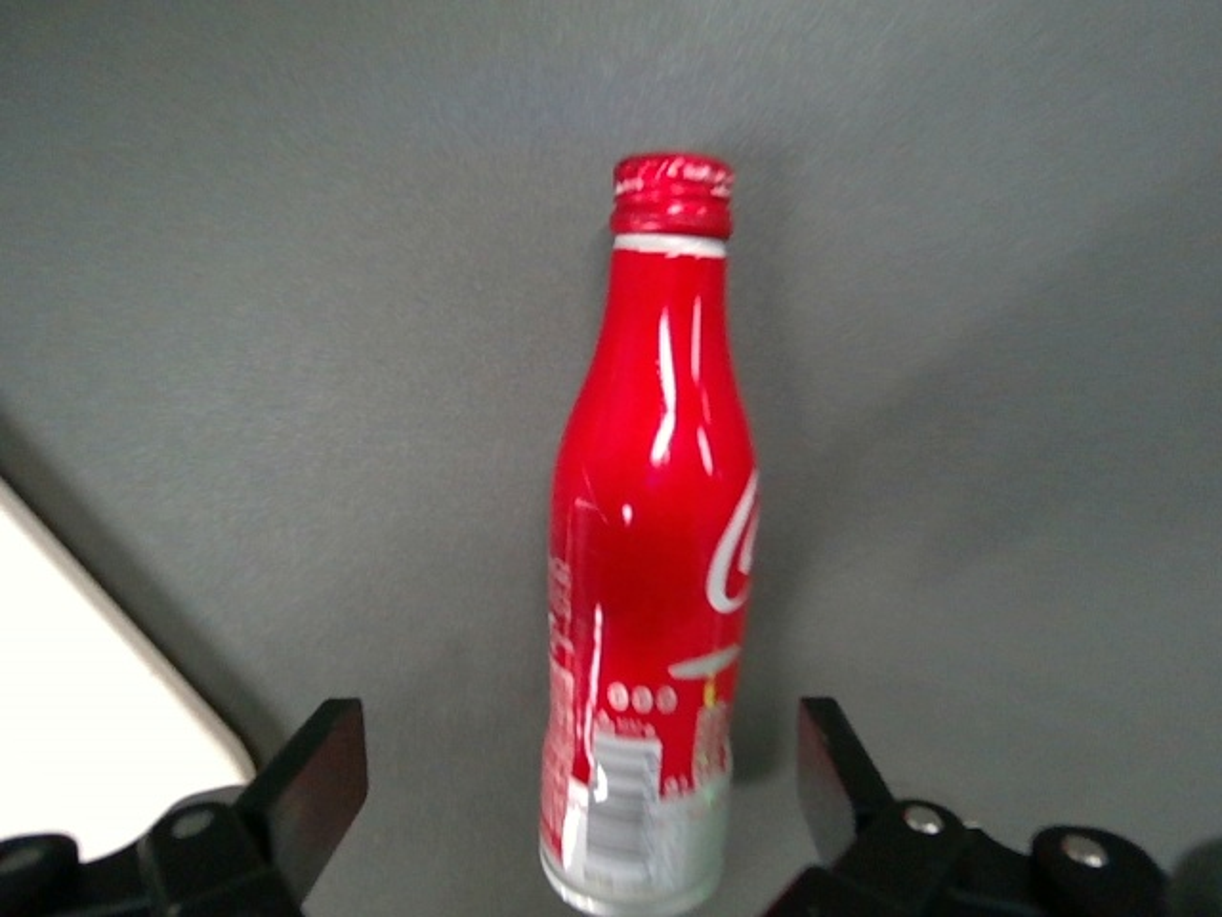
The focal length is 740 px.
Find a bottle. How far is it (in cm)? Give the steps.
Position in the image: (655, 507)
Edge pixels: (550, 529), (752, 538)
Size in pixels = √((752 − 550)² + (538 − 529)²) = 202 px
Actual size ≈ 4.5 cm
Distance = focal length × actual size / size in pixels = 740 × 4.5 / 202 = 16.5 cm
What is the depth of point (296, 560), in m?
0.213
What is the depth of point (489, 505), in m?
0.208
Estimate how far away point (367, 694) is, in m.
0.220
